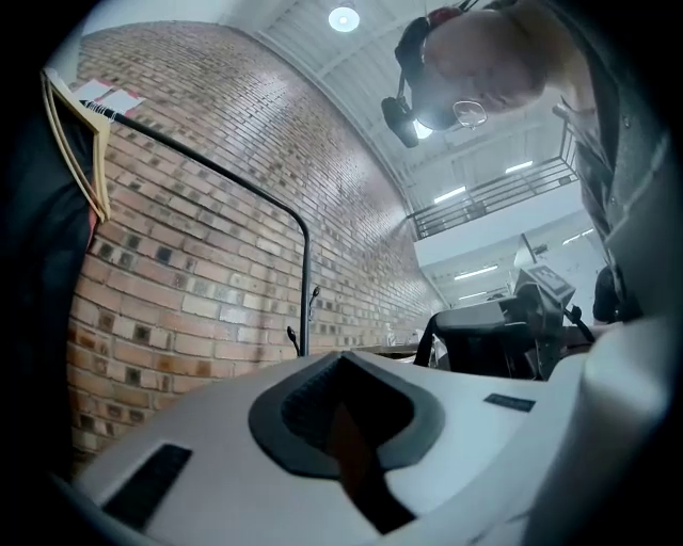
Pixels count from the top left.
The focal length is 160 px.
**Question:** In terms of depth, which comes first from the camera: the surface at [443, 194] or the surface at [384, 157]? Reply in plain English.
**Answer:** The surface at [384, 157], I think.

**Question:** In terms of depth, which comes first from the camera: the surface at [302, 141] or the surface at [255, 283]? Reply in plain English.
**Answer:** The surface at [255, 283], I think.

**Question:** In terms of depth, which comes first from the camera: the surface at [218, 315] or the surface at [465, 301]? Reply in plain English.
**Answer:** The surface at [218, 315], I think.

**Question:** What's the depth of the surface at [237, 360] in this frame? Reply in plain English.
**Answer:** About 43.9 centimetres from the camera.

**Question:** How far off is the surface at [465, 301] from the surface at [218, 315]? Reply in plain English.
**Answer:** Around 725.7 centimetres, point to point.

